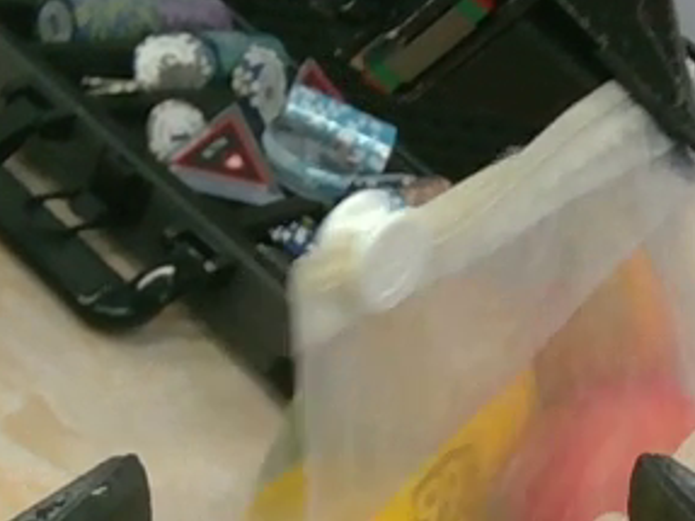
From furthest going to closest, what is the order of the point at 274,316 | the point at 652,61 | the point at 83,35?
the point at 83,35 → the point at 274,316 → the point at 652,61

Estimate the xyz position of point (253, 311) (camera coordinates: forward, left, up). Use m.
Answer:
(0.507, 0.044, -0.025)

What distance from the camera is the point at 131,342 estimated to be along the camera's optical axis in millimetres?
503

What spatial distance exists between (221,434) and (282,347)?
0.05 m

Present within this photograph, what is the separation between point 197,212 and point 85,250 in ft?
0.18

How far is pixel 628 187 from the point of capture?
0.23 meters

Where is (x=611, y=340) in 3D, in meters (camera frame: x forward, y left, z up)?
(0.223, -0.057, -0.017)

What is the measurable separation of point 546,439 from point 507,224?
0.152 feet

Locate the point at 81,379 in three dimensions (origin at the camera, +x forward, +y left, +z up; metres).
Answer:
(0.466, 0.116, -0.053)

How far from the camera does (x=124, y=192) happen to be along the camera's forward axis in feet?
1.74

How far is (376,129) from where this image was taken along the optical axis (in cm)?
64.7

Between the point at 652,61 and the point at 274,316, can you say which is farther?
the point at 274,316

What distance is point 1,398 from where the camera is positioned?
1.430 ft

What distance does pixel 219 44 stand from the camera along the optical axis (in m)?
0.66

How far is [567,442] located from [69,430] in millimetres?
278

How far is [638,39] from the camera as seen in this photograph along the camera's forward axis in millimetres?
218

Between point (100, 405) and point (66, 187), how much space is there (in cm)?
13.4

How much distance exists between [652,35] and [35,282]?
363mm

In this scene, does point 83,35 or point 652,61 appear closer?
point 652,61

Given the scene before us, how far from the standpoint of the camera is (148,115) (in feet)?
1.93

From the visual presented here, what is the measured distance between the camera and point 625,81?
0.23 m

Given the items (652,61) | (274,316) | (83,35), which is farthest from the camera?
(83,35)
